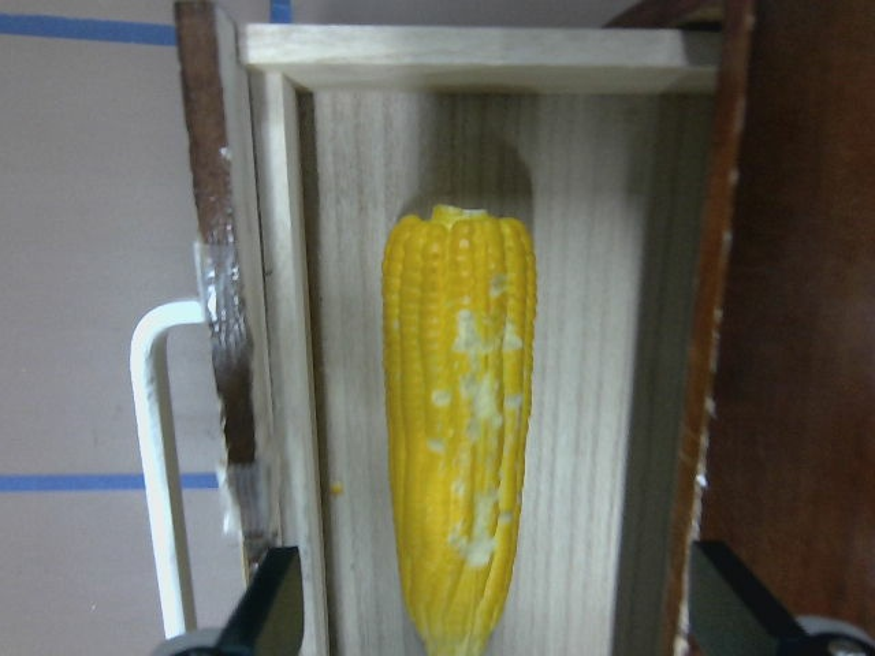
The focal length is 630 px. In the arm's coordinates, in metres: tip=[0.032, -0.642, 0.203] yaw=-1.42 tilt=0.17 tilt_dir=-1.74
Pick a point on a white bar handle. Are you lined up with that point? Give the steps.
White bar handle: at (151, 381)
Where the gripper would land: (457, 484)
Offset right in the picture ≈ -0.096 m
Offset up in the picture ≈ 0.037 m
Picture right, in the arm's axes = (cos(yaw), sin(yaw)) = (cos(-1.42), sin(-1.42)) = (0.150, -0.989)
Picture up, in the arm's axes = (-sin(yaw), cos(yaw)) = (0.989, 0.150)
Move = offset right × picture right + offset up × picture up = -0.096 × (0.150, -0.989) + 0.037 × (0.989, 0.150) = (0.022, 0.100) m
Goal = tip + move = (0.032, -0.642) + (0.022, 0.100) = (0.054, -0.542) m
Length of the move = √(0.022² + 0.100²) = 0.102 m
Lined up (within 0.02 m)? 0.102 ≥ 0.02, so no
